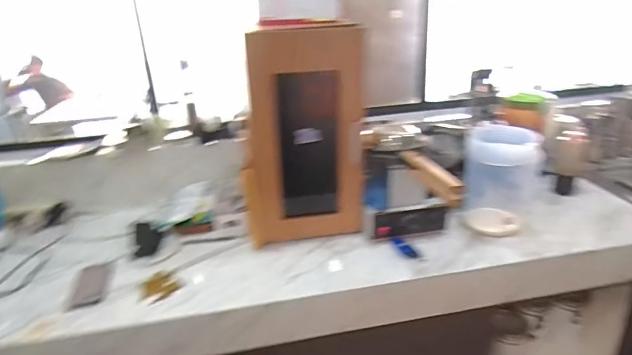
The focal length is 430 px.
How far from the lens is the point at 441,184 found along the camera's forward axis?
34.33 inches

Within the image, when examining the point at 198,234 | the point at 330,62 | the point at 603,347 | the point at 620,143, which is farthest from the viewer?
the point at 620,143

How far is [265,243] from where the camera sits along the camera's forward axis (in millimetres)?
1110

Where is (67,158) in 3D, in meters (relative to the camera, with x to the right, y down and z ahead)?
(-0.727, -0.055, 1.245)

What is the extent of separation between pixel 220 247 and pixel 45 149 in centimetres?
59.5

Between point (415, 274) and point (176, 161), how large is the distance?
2.589ft

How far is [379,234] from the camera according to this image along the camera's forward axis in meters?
1.106

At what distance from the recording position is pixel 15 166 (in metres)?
1.165

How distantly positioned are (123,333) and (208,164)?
0.578 metres

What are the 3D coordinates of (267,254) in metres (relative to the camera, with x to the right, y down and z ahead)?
(-0.122, 0.194, 1.076)

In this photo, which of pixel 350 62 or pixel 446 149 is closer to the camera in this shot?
pixel 350 62

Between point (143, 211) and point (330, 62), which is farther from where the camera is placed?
point (143, 211)

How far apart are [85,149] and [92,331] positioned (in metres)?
0.605

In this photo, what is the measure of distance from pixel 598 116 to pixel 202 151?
51.51 inches

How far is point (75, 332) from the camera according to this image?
873 mm

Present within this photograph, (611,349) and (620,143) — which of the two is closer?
(611,349)

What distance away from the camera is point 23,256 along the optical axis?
1114 millimetres

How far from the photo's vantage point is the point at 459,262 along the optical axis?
103.7cm

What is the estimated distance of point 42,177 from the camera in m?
1.206

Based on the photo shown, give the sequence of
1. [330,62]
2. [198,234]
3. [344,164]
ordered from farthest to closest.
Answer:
[198,234], [344,164], [330,62]

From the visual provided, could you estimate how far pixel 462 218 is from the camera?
3.797 feet

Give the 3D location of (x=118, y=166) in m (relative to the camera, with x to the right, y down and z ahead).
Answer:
(-0.599, -0.033, 1.293)

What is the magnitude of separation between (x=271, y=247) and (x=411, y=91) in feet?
2.600
